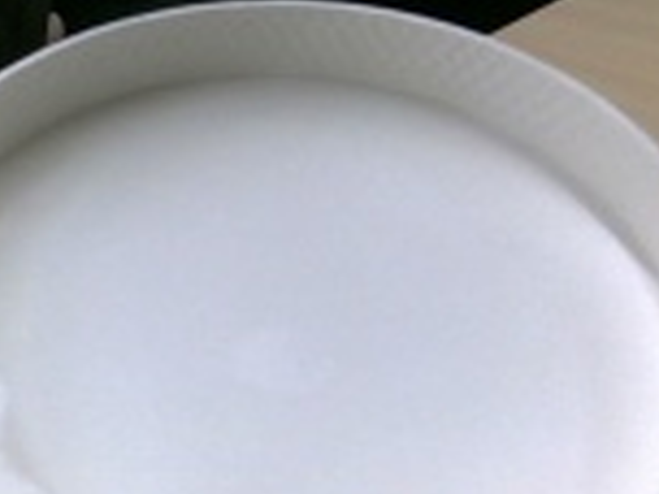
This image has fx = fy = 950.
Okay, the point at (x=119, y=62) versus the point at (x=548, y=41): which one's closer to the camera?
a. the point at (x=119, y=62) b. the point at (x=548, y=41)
a
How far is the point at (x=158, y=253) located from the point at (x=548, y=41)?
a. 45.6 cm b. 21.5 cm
a
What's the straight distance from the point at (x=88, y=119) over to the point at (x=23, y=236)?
1.4 cm
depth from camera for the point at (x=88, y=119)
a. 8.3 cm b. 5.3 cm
a
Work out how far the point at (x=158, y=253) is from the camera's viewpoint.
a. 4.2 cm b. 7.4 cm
b
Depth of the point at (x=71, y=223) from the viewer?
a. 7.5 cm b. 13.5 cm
a
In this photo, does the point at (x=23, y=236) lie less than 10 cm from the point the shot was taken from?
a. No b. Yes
b
